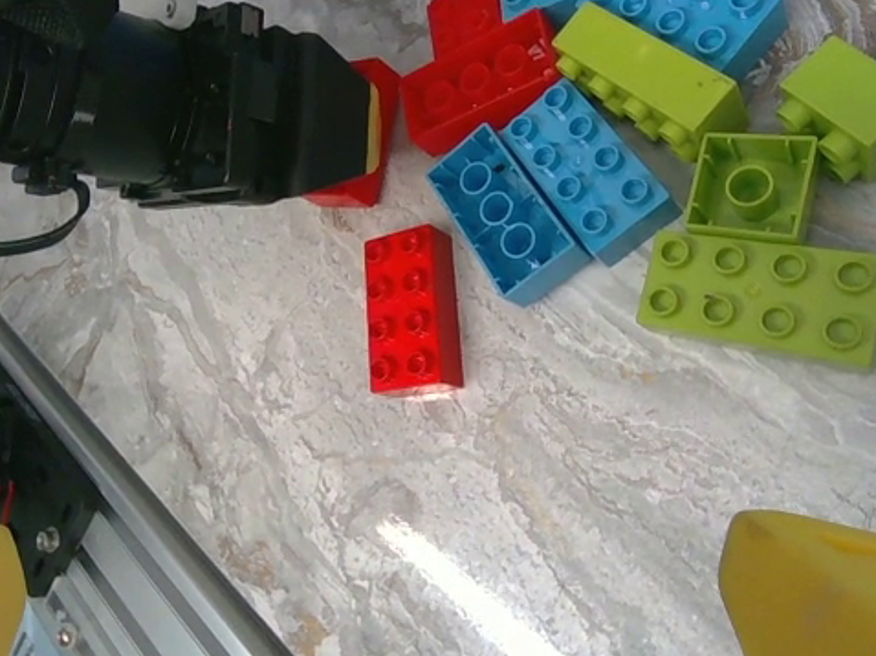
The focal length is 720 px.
Operator: In a Ken Burns effect going from the red lego at (411, 306) to the lime brick at (667, 92), does the view drift right or left? Return JSON.
Robot: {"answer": "right"}
Operator: Which way should a wrist camera swing, left or right, to re-center its view from the lime brick at (667, 92) to the red lego at (411, 306)? Return JSON.
Robot: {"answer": "left"}
